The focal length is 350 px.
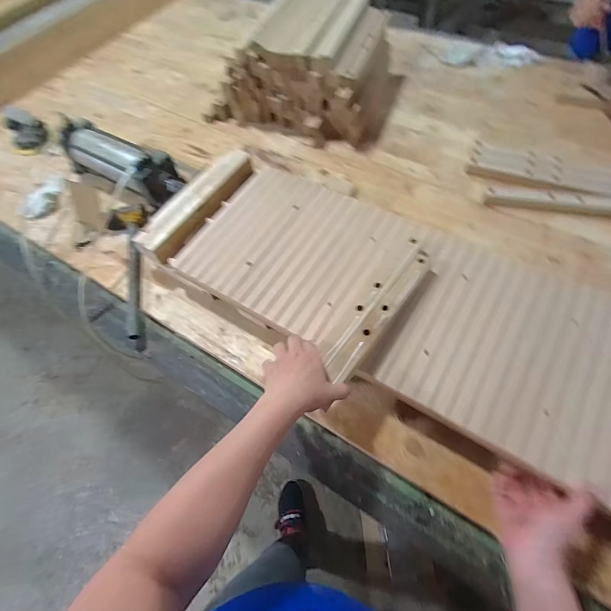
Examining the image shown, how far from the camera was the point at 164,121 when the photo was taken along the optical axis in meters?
1.035

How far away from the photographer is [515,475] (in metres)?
0.501

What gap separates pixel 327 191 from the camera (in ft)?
2.393

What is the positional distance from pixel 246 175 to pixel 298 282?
1.022 ft

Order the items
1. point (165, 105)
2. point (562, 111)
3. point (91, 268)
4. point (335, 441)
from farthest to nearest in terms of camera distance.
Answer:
point (165, 105) → point (562, 111) → point (91, 268) → point (335, 441)

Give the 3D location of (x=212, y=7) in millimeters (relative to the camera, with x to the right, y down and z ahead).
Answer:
(-355, -1137, 1343)

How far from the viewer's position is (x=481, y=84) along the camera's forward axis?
39.01 inches

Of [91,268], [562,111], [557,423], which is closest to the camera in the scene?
[557,423]

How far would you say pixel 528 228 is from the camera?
2.409 feet

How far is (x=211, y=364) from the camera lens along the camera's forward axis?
2.209 ft

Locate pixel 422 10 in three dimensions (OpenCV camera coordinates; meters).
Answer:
(0.663, -1.671, 2.010)

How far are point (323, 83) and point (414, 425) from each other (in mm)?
759

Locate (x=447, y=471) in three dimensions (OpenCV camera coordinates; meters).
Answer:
(0.210, 0.247, 0.529)

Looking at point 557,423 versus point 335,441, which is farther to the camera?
point 335,441

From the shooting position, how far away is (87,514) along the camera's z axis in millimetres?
1213

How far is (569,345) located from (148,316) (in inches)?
29.13

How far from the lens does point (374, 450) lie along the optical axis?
552 mm

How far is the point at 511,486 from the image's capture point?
1.636ft

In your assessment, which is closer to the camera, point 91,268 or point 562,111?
point 91,268

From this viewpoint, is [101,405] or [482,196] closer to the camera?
[482,196]

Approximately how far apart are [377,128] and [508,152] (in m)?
0.318

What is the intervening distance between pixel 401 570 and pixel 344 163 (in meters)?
1.174

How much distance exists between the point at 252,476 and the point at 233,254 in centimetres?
43.0
